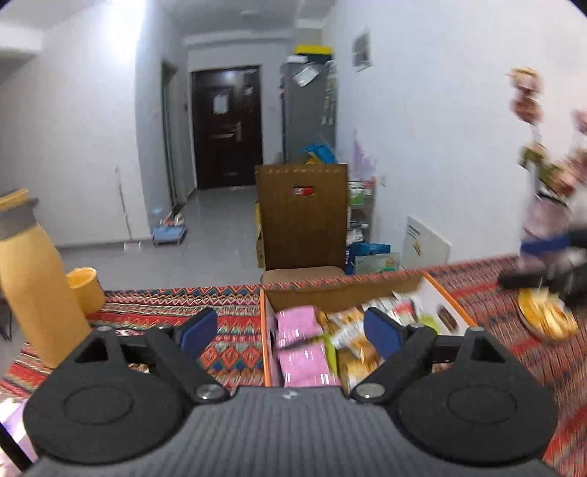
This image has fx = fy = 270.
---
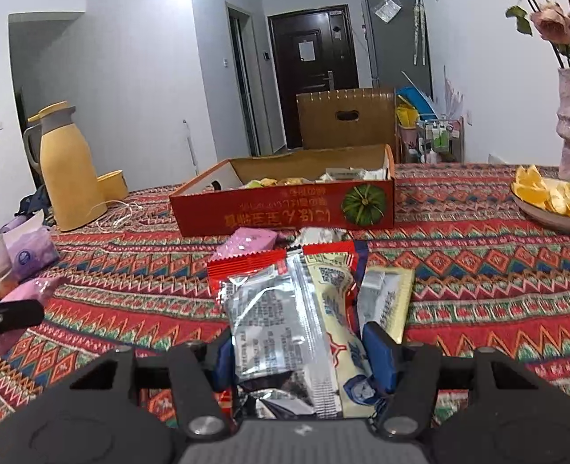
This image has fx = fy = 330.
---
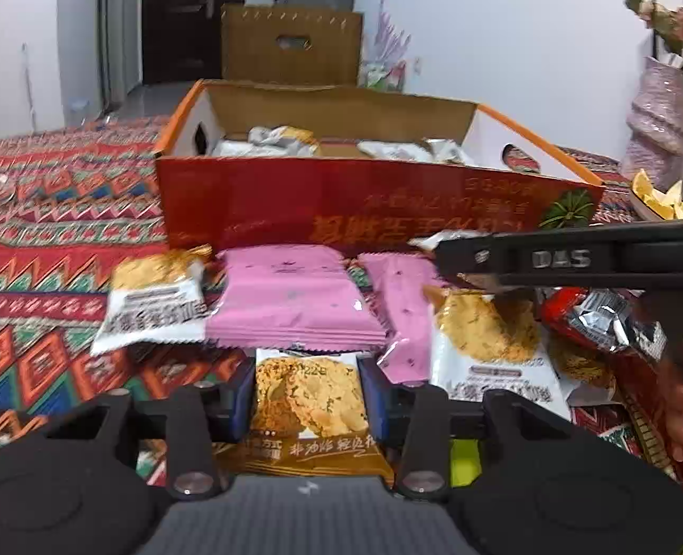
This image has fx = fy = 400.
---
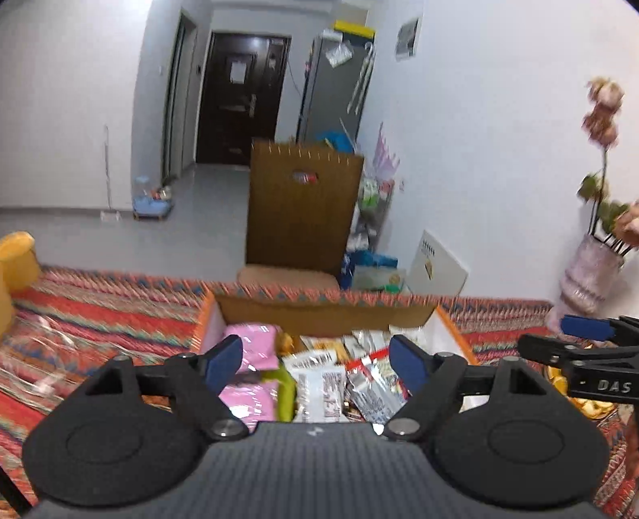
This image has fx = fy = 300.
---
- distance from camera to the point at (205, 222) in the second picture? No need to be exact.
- 0.5m
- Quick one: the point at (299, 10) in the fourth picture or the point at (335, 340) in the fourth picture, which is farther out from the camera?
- the point at (299, 10) in the fourth picture
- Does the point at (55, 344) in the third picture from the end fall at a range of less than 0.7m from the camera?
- yes
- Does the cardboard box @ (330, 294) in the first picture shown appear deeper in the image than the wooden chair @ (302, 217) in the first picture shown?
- no
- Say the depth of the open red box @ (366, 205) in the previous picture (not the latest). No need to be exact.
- 0.2m
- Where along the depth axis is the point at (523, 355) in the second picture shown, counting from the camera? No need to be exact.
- 0.2m
